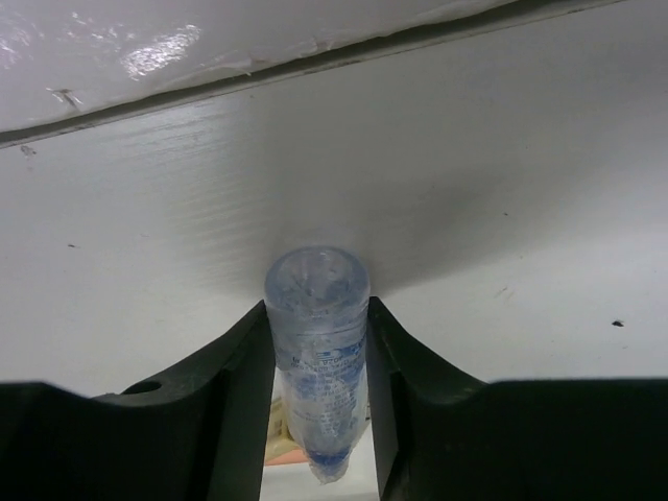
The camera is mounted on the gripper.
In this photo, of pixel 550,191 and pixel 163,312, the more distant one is pixel 163,312.
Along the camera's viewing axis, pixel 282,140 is four inches out.
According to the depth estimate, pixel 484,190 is five inches from the camera.
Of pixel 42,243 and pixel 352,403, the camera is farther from pixel 352,403.
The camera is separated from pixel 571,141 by five inches.
